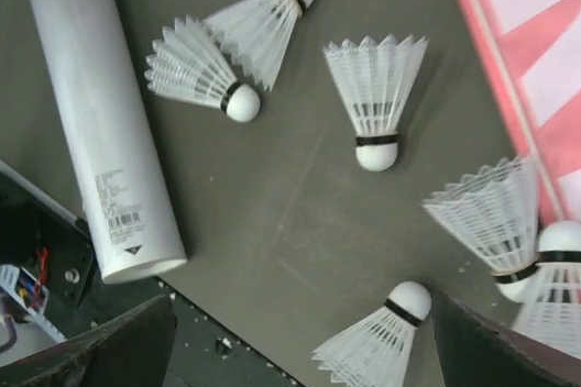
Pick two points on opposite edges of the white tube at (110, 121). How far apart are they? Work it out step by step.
Physical size ≈ 6.1 cm
Edges: (65, 134), (143, 113)
Size in the image = √((143 − 65)² + (134 − 113)²) = 81 px
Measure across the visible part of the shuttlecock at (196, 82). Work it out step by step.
Physical size ≈ 4.9 cm
Edges: (175, 99), (225, 60)
Size in the image = √((225 − 175)² + (99 − 60)²) = 63 px
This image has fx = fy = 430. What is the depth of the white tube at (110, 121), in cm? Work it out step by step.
Depth = focal length × physical size ÷ size in the image = 430 × 6.1 ÷ 81 = 32.4 cm
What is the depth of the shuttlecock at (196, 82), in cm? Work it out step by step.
Depth = focal length × physical size ÷ size in the image = 430 × 4.9 ÷ 63 = 33.4 cm
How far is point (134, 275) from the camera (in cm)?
35.7
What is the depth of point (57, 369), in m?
0.08
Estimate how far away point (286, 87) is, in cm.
32.1
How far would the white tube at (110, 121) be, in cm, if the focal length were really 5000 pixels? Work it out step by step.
Depth = focal length × physical size ÷ size in the image = 5000 × 6.1 ÷ 81 = 376.5 cm
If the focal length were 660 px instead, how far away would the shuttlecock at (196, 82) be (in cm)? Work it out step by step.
Depth = focal length × physical size ÷ size in the image = 660 × 4.9 ÷ 63 = 51.3 cm
